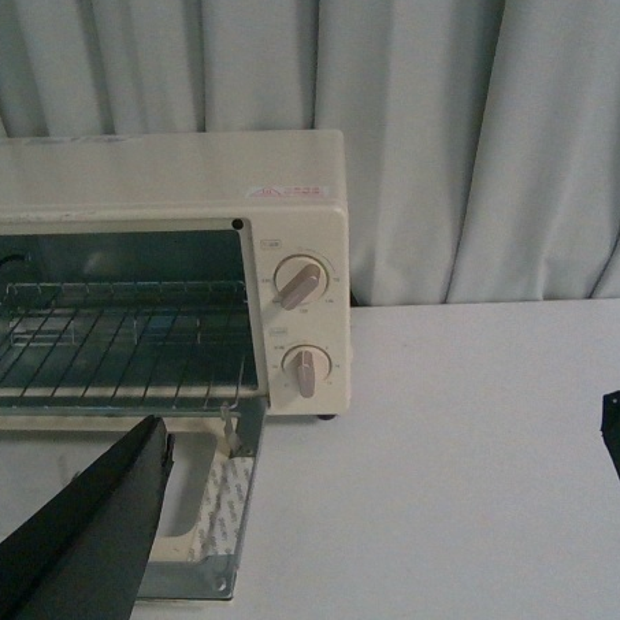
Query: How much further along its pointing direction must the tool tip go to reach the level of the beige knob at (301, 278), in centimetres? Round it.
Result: about 24 cm
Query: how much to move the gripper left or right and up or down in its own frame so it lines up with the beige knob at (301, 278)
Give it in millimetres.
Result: left 20 mm, then down 97 mm
